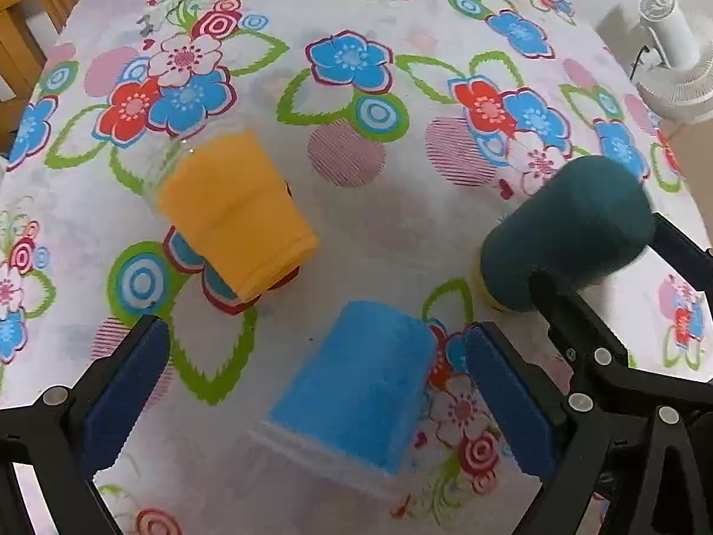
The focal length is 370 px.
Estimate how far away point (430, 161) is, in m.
0.25
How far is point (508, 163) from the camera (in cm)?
25.6
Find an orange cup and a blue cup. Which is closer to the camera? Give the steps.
Orange cup: pixel (239, 211), depth ≈ 17.2 cm
Blue cup: pixel (359, 397), depth ≈ 13.3 cm
Compare the depths: 13.3 < 17.2
Answer: blue cup
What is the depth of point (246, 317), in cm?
20.5
